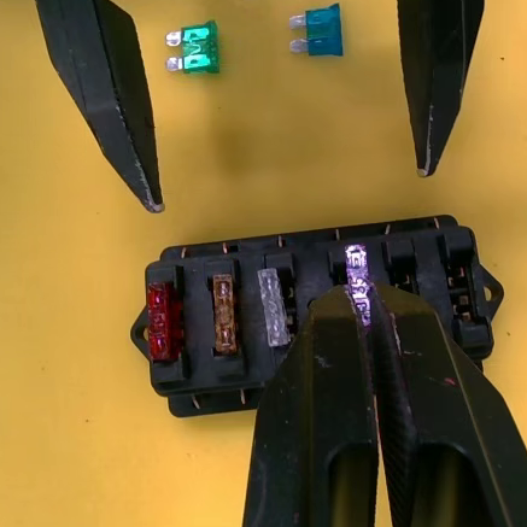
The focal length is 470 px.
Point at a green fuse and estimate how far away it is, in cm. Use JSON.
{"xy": [199, 44], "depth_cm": 16.0}
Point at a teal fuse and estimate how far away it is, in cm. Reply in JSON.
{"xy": [322, 23], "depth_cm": 16.3}
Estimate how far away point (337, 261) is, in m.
0.125
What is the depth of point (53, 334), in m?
0.144
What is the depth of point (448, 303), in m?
0.130
